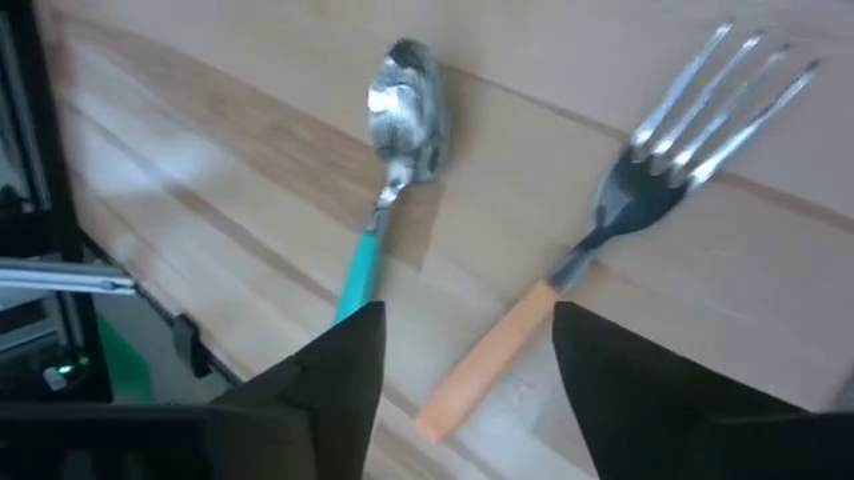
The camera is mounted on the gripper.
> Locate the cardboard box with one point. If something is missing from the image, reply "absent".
absent
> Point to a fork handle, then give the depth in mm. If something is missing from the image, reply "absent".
(487, 360), 184 mm
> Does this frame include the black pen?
nope
